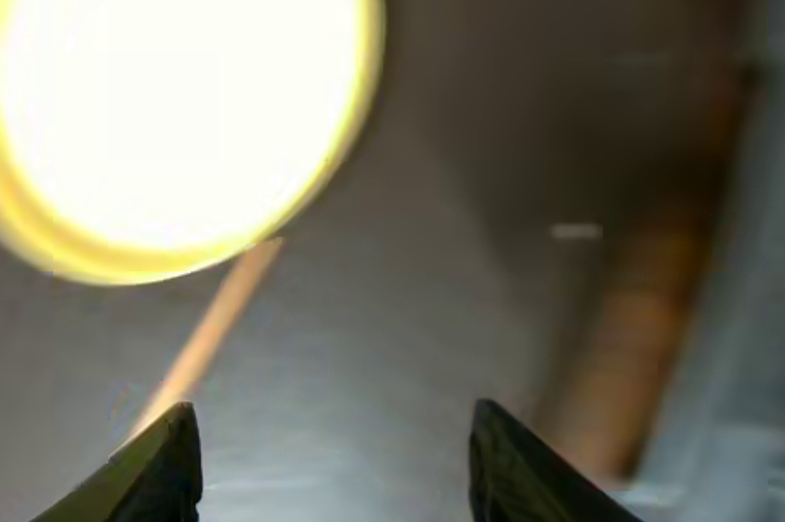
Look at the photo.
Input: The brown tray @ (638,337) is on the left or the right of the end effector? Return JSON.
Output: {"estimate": "right"}
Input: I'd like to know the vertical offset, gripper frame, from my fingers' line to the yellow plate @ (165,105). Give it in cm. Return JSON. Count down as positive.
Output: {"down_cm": -2.8}
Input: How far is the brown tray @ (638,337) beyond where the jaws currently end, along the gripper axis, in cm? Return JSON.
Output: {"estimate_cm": 9.4}
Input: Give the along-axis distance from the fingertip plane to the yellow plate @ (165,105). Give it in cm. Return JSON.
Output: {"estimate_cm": 17.1}
